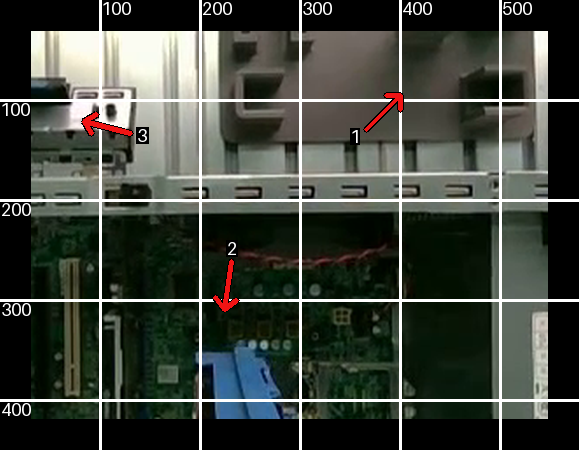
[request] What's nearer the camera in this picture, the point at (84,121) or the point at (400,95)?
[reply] the point at (84,121)
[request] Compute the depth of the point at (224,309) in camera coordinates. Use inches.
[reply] 17.4 inches
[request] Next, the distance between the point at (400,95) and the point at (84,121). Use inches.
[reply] 8.9 inches
